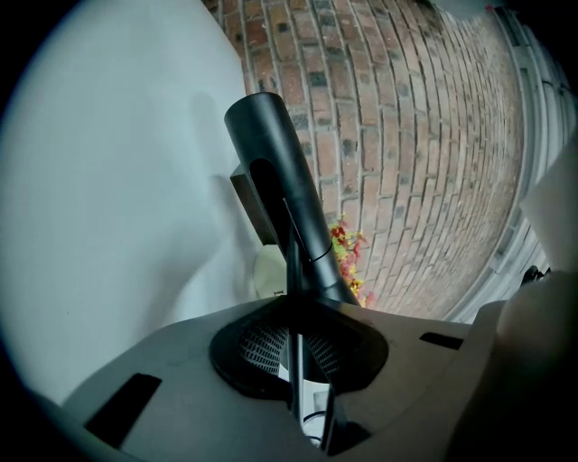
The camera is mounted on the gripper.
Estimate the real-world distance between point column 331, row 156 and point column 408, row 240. around 42.0 cm
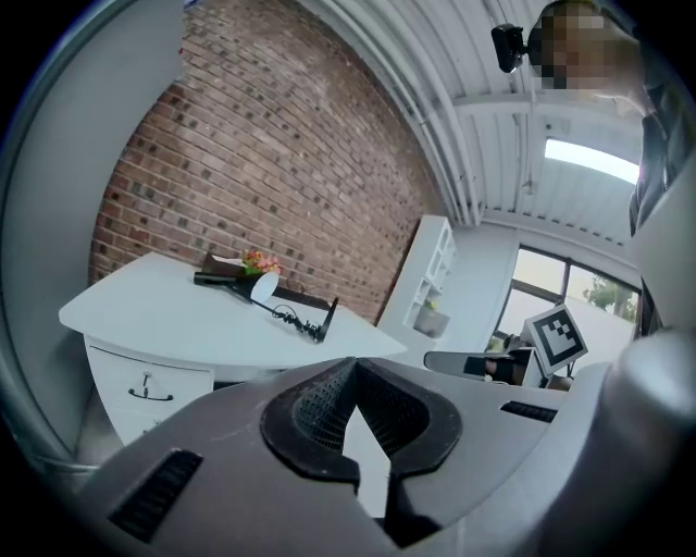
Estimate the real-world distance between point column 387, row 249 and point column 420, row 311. around 66.3 cm
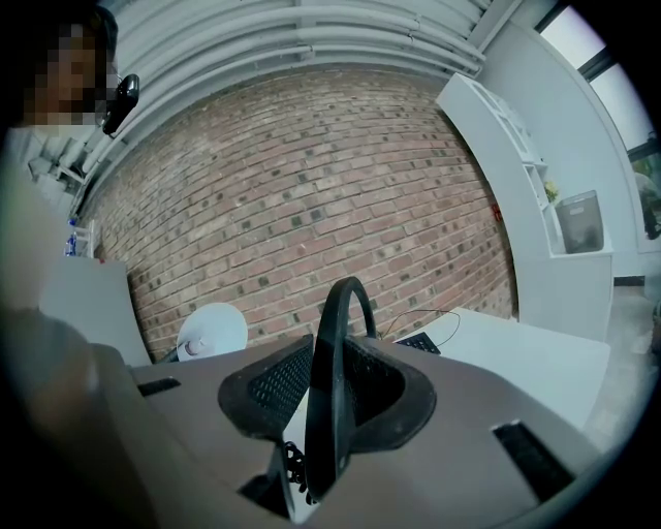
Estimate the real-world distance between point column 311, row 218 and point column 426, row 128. around 89.1 cm
